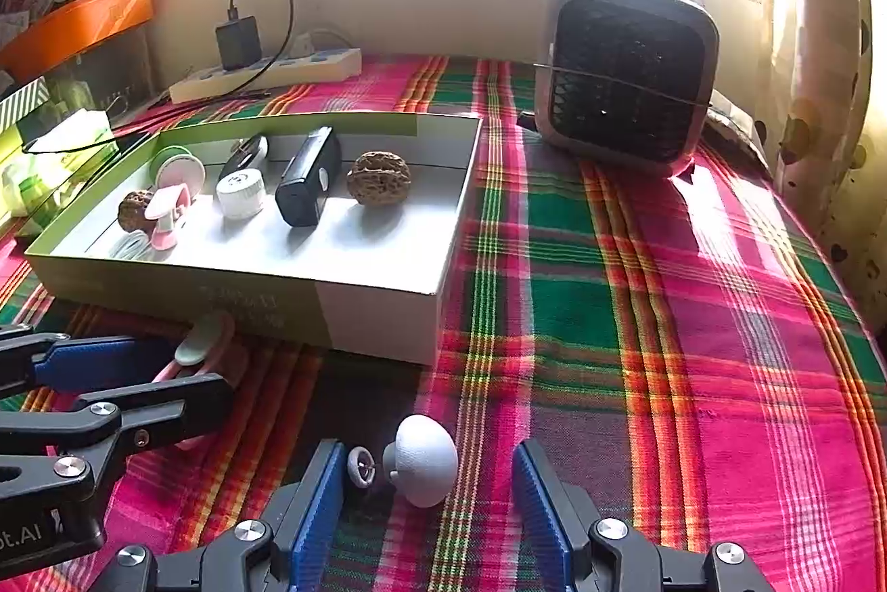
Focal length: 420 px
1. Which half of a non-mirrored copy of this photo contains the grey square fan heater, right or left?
right
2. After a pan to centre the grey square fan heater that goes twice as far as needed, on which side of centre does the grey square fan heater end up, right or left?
left
